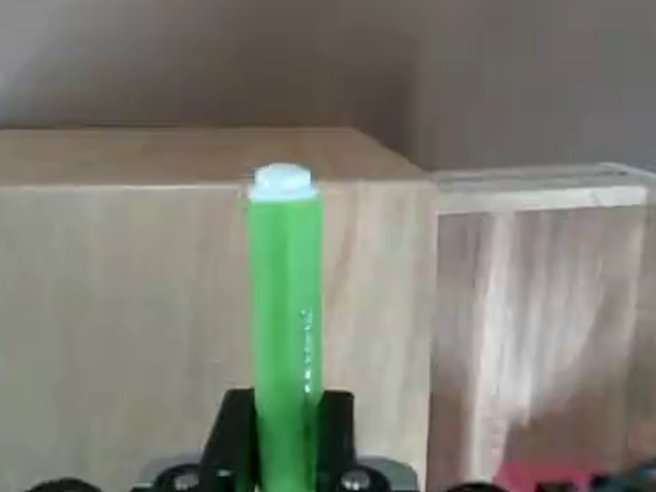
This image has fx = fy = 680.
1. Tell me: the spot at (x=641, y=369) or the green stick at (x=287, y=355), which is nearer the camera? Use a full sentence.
Between the green stick at (x=287, y=355) and the spot at (x=641, y=369), the nearer to the camera turns out to be the green stick at (x=287, y=355).
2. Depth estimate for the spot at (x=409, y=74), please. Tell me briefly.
The depth of the spot at (x=409, y=74) is 43.8cm.
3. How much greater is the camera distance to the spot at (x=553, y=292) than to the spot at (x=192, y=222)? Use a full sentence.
The front-to-back separation from the spot at (x=192, y=222) back to the spot at (x=553, y=292) is 10.2cm.
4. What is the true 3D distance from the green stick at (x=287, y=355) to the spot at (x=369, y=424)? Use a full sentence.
Between the green stick at (x=287, y=355) and the spot at (x=369, y=424), the distance is 14.1cm.
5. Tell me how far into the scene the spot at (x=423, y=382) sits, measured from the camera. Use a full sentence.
The spot at (x=423, y=382) has a depth from the camera of 27.7cm.
